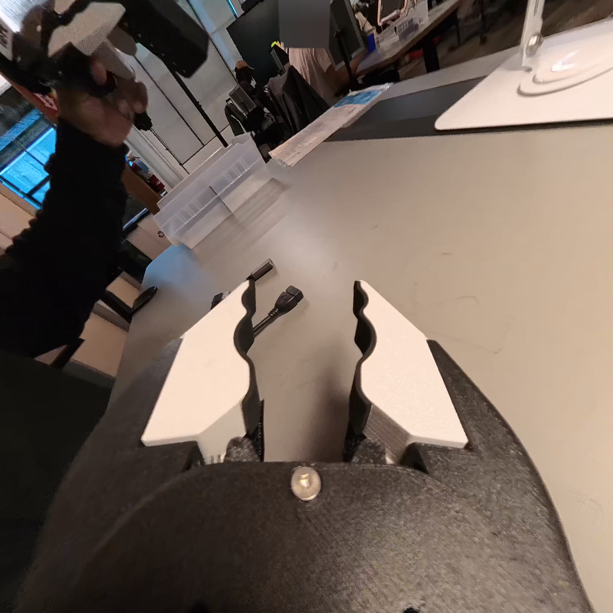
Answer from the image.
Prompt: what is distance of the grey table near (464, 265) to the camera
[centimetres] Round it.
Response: 19

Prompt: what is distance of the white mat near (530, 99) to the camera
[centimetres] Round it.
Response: 26

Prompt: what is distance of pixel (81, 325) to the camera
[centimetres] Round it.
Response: 46

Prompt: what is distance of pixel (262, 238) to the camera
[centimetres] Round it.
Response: 43

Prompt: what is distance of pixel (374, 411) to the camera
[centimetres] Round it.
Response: 7

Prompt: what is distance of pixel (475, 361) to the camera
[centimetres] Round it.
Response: 15

